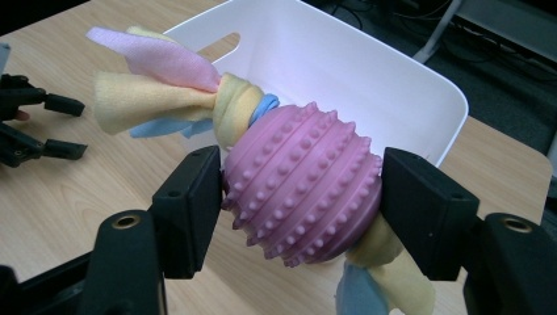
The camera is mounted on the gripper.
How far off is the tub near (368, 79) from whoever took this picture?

31.9 cm

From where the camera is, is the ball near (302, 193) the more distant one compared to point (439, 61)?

no

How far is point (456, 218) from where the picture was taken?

7.0 cm

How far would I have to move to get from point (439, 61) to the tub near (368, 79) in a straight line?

147.7 cm

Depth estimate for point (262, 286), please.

29.0 cm

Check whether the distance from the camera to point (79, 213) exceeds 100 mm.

yes

